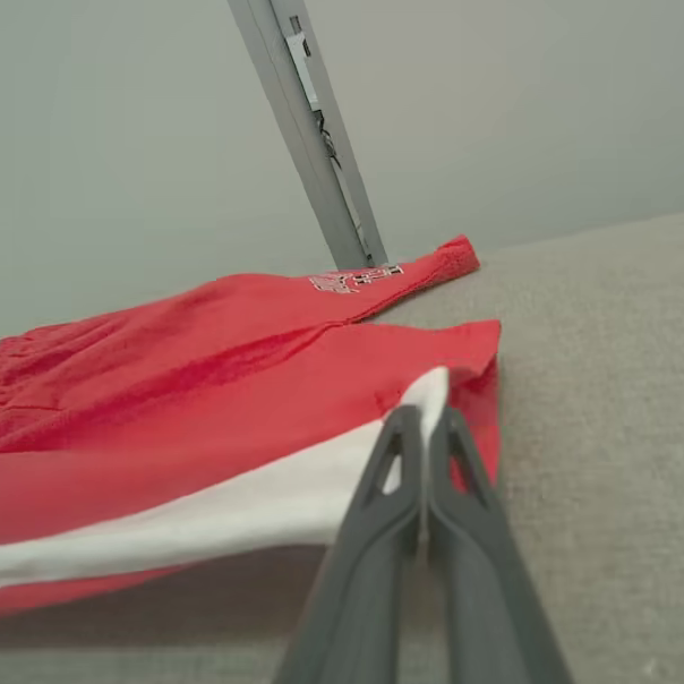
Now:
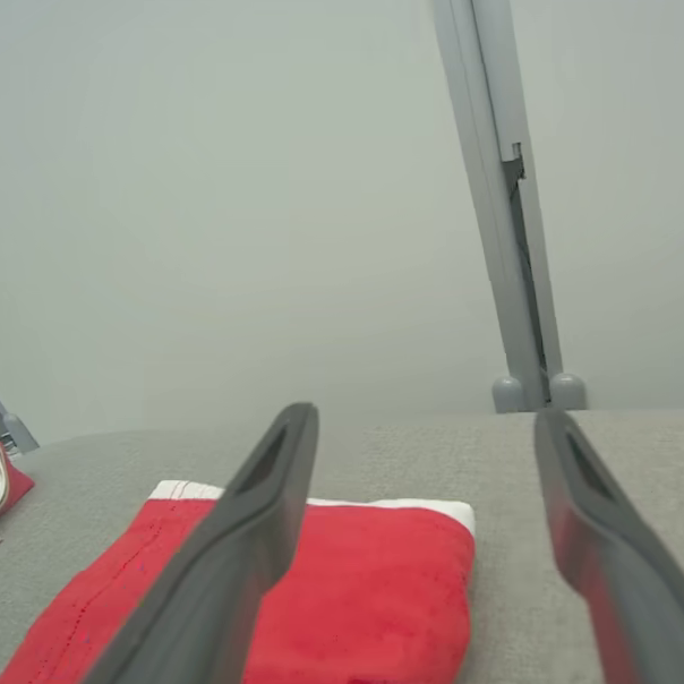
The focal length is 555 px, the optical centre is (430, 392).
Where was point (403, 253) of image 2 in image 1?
[202, 153]
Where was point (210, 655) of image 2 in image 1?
on the gripper
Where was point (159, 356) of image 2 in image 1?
out of view
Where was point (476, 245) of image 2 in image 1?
[275, 136]
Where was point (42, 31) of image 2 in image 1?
out of view
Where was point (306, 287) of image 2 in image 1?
[105, 204]
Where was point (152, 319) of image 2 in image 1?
out of view
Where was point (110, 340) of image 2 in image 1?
out of view
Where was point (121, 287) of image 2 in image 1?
out of view
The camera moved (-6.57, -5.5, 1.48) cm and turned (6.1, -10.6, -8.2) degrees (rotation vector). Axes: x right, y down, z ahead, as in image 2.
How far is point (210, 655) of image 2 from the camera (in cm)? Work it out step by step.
Same point in image 1: it moves with the camera, so can't triangulate
Estimated depth ~ 6.2 cm
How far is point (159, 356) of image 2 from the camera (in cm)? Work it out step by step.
Same point in image 1: out of view, so can't triangulate
Estimated depth ~ 83.7 cm
